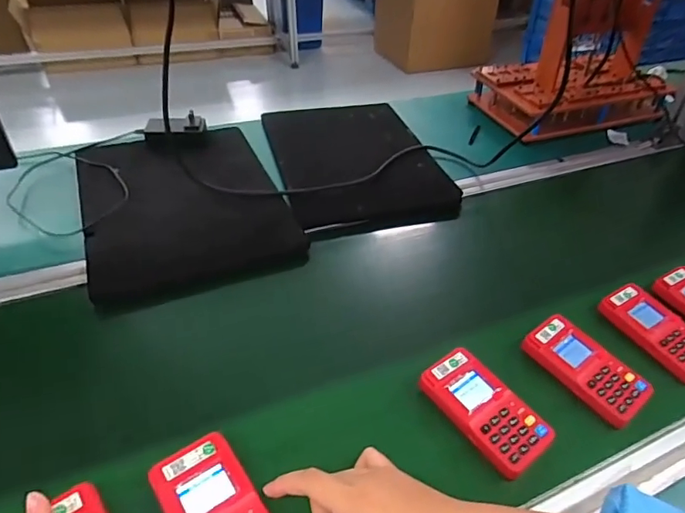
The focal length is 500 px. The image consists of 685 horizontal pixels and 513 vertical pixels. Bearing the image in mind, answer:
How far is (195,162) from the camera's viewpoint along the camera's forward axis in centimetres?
72.2

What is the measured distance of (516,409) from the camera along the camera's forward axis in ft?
1.48

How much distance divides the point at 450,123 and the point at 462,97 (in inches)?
3.91

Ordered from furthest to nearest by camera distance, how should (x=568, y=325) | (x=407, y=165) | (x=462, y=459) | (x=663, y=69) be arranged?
(x=663, y=69) → (x=407, y=165) → (x=568, y=325) → (x=462, y=459)

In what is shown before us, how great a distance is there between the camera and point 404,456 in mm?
434

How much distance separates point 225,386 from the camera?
47.8cm

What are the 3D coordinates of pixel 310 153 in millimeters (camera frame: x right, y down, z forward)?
(-50, -170, 829)

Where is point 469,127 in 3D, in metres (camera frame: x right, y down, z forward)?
(0.242, -0.245, 0.924)

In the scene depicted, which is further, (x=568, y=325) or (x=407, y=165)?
(x=407, y=165)

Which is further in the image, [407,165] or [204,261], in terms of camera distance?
[407,165]

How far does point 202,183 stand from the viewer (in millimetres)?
689

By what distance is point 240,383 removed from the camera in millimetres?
480

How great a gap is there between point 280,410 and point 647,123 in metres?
0.90

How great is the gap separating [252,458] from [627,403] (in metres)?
0.35

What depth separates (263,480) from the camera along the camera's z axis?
1.362 ft

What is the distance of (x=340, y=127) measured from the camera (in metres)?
0.89

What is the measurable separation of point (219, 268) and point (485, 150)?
0.47 meters

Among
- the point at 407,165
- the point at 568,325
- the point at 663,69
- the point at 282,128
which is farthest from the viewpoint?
the point at 663,69

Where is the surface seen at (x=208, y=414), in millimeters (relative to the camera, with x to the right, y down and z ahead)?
(-119, 142, 461)

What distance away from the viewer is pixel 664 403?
1.656 ft

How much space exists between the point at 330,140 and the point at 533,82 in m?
0.40

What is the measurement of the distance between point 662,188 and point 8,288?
1.07m

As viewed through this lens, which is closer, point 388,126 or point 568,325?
point 568,325
